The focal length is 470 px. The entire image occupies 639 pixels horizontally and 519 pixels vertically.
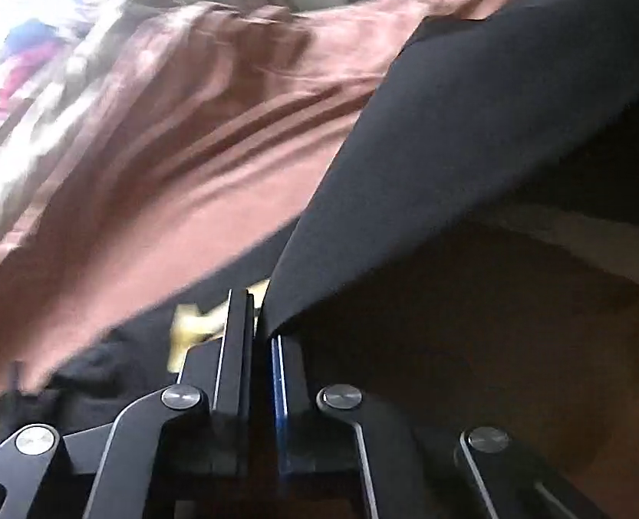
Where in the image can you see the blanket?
[189, 142]

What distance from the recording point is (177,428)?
7.3 centimetres

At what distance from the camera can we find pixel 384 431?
0.238ft

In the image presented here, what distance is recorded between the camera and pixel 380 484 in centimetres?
6.2

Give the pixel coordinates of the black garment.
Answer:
[534,96]

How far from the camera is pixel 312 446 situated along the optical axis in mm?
74

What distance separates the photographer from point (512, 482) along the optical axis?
61 mm
